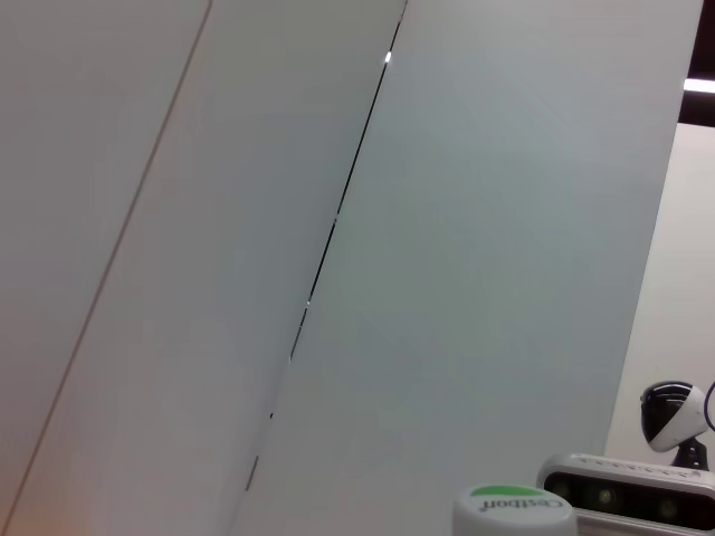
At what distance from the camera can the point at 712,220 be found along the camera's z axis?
2719mm

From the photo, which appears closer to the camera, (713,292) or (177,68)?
(177,68)

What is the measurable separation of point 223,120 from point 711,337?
250.9 cm

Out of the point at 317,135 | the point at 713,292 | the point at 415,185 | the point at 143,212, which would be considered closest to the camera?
the point at 143,212

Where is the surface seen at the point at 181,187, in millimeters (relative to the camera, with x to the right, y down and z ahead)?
(-143, -72, 582)

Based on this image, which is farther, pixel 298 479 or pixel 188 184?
pixel 298 479

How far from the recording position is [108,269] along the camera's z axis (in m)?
0.522

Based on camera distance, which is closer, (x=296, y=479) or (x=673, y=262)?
(x=296, y=479)

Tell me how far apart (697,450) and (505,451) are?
1.500 metres

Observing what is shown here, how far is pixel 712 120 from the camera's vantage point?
325.6 centimetres

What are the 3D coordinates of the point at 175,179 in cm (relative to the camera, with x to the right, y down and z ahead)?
(-14.6, -7.7, 57.3)

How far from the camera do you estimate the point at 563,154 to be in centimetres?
87.4

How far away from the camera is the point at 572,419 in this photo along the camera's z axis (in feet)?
2.618

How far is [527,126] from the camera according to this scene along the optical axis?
0.893 meters

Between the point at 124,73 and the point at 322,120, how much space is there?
13.60 inches

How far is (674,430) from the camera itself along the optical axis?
1.990m

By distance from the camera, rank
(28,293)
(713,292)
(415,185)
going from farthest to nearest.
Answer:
(713,292) → (415,185) → (28,293)

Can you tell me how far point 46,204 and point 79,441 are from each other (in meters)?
0.197

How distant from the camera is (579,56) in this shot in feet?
2.957

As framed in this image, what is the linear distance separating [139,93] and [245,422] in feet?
1.433

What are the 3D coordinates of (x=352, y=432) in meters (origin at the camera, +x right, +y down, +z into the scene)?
(0.004, 0.202, 0.847)

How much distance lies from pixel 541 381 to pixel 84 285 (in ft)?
1.771

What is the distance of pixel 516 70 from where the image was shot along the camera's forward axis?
91.5 centimetres
